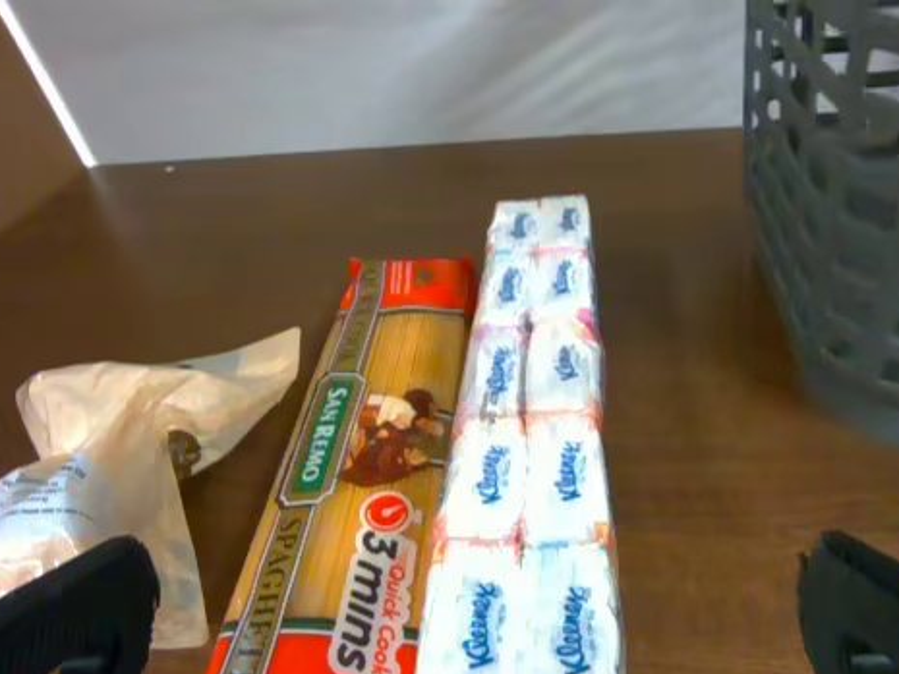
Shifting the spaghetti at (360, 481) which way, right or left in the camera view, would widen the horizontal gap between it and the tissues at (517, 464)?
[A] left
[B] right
A
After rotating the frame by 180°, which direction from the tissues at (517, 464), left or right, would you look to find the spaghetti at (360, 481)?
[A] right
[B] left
A
